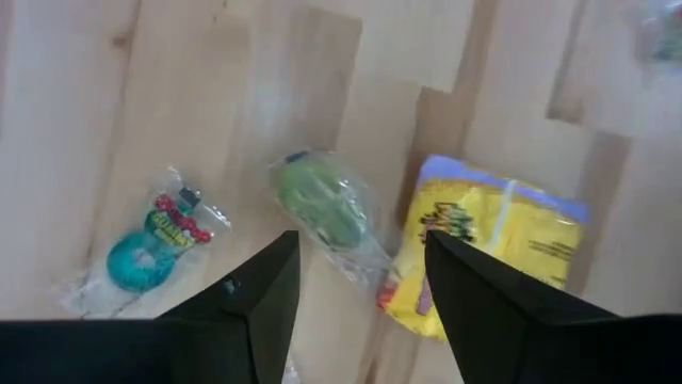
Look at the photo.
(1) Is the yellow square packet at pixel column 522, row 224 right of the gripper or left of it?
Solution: Pretty sure it's right.
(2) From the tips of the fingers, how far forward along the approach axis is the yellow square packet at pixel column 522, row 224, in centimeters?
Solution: I'd say 4.1 centimeters.
